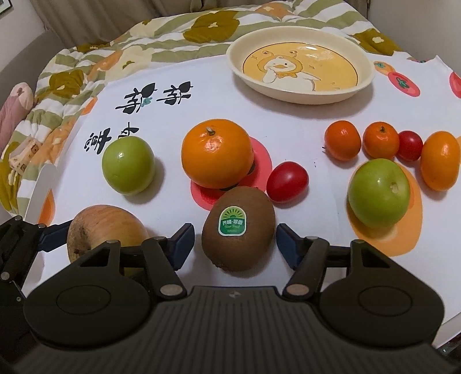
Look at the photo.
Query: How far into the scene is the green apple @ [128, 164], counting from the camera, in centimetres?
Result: 17.1 cm
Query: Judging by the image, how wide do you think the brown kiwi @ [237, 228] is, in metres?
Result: 0.045 m
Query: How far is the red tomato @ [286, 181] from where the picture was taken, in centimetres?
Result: 15.8 cm
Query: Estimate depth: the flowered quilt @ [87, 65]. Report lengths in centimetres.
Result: 82.1 cm
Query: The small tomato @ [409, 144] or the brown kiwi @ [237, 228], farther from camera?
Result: The small tomato
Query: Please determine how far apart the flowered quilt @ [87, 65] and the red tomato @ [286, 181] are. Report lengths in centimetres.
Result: 119.7 cm
